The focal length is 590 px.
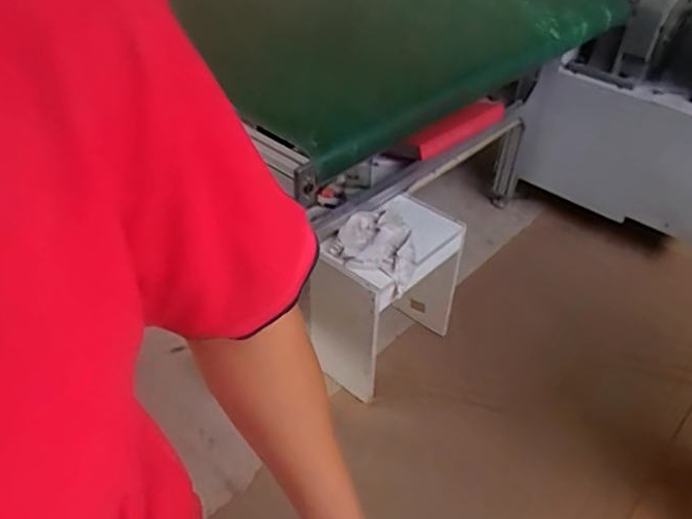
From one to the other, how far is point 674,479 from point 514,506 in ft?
1.422

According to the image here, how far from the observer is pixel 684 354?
1.975m

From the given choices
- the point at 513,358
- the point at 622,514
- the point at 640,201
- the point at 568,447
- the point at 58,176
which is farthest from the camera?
the point at 640,201

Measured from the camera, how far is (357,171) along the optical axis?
6.106 feet

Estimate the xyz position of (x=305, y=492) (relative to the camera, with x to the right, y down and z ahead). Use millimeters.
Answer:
(-33, 188, 475)

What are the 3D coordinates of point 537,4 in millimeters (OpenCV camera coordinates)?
(586, -781, 1805)

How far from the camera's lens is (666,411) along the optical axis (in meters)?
1.828

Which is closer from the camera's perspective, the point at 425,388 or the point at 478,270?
the point at 425,388

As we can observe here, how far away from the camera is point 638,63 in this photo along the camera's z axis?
2.050 meters

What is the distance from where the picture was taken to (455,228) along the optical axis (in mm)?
1678

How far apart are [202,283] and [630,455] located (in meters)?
1.714

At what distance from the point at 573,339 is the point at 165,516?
1.902 m

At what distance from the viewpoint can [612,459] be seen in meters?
1.672

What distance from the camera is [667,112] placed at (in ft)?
6.853

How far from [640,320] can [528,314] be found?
15.31 inches

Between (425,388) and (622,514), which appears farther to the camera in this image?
(425,388)

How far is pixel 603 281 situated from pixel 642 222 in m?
0.268

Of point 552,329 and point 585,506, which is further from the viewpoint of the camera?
point 552,329

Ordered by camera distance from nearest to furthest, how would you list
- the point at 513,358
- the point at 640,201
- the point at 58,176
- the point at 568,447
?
the point at 58,176
the point at 568,447
the point at 513,358
the point at 640,201

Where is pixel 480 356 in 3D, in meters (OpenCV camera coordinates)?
(0.453, 0.329, 1.989)

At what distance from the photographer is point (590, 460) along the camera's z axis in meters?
1.672

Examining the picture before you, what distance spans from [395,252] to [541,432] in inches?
28.26

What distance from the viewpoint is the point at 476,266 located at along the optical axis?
2.325m
